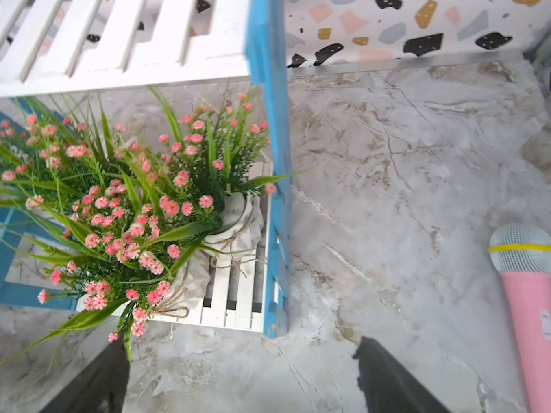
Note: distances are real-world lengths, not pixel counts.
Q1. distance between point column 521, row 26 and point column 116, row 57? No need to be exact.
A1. 57 cm

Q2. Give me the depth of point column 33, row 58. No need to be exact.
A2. 14 cm

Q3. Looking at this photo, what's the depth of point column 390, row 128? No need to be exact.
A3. 42 cm

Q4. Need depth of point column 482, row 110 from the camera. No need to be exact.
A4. 42 cm

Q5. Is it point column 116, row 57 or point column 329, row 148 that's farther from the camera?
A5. point column 329, row 148

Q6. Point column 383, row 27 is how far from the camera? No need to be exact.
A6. 45 cm

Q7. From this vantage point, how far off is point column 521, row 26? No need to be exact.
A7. 45 cm

